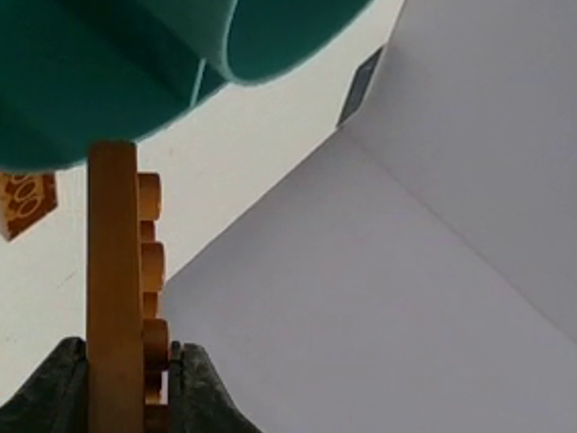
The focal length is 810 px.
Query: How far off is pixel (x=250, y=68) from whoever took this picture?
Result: 154mm
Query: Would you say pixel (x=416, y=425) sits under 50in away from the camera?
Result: yes
